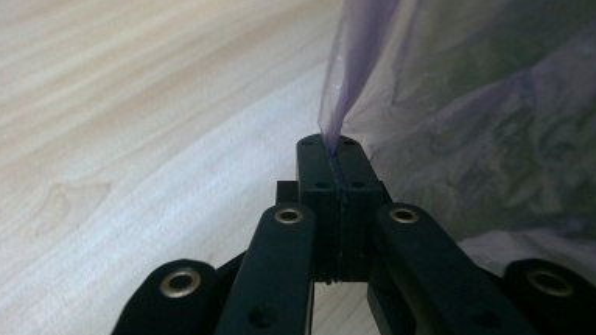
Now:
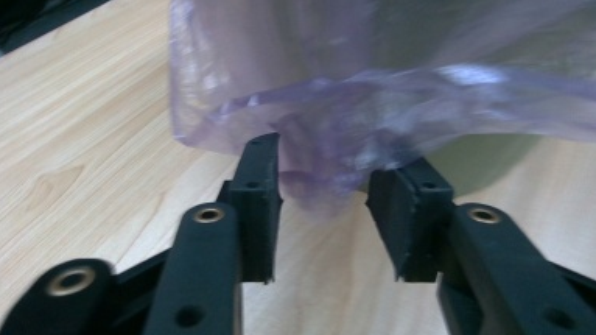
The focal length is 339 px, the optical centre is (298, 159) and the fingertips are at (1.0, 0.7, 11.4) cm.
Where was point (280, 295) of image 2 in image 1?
out of view
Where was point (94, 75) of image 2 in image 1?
[131, 38]
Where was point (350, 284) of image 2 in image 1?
out of view
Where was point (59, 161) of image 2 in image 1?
[81, 167]
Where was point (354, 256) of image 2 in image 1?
out of view
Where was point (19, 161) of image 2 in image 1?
[28, 152]
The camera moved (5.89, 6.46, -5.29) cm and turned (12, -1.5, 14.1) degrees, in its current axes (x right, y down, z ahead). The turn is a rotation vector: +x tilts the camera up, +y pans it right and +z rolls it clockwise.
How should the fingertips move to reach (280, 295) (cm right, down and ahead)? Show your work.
Same point in image 1: out of view, so can't triangulate
Depth ≈ 15.8 cm
Right of the camera = (x - centre x) × depth / focal length = (280 - 298) × 15.8 / 339 = -0.8 cm
Down from the camera = (y - centre y) × depth / focal length = (295 - 159) × 15.8 / 339 = 6.3 cm
Offset = (right, down, depth) - fingertips = (-0.8, 6.3, 15.8) - (1.0, 0.7, 11.4) = (-1.8, 5.6, 4.4) cm
Is that point where the fingertips would close? no
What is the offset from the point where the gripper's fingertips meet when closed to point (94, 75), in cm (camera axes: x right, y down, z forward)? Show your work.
Same point in image 1: (131, 38)
Lens distortion: small
Corrected for the turn = (131, 38) rotated by (-12, 1.5, -14.1) degrees = (133, 154)
Shift in y = 154 - 75 = 79 px
Pixels from centre = 154 - 159 = -5 px
Depth = (focal length × move down - pixels from centre × move ahead) / shift = (339 × 6.46 - (-5) × (-5.29)) / 79 = (2189.94 - 26.45) / 79 = 2163.49 / 79 = 27.4 cm
Right of the camera ≈ -16.8 cm
Down from the camera ≈ -6.8 cm
Offset = (right, down, depth) - fingertips = (-16.8, -6.8, 27.4) - (1.0, 0.7, 11.4) = (-17.8, -7.5, 16.0) cm
Is that point where the fingertips would close? no
